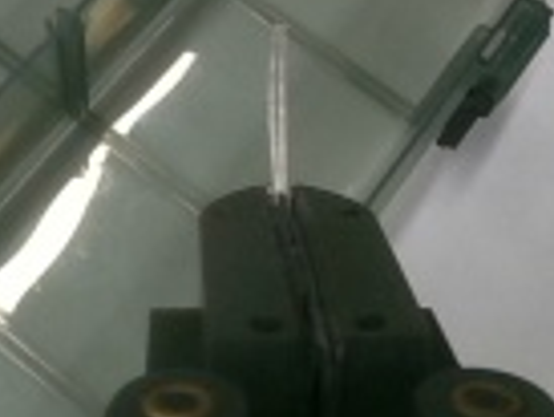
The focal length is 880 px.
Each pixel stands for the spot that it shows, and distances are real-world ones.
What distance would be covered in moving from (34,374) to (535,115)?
132mm

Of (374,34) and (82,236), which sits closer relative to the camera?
(82,236)

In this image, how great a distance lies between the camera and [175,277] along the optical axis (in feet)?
0.616

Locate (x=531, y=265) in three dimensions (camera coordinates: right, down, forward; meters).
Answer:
(0.058, 0.013, 0.206)

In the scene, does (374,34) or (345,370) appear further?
(374,34)

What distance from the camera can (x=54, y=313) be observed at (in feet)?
0.591

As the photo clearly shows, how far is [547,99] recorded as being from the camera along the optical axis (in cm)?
22.0

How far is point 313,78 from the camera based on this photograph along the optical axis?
207 mm

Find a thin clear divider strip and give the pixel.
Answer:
(277, 115)

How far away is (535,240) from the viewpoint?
0.208 m

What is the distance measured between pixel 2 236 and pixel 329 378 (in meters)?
0.121

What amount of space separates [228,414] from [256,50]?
0.481 ft

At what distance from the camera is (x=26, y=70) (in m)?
0.154

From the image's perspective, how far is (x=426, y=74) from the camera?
0.213 m

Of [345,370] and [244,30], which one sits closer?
[345,370]

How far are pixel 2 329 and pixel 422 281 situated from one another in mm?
92

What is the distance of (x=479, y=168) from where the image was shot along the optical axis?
210mm

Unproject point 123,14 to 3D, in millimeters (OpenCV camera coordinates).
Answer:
(-32, -41, 181)
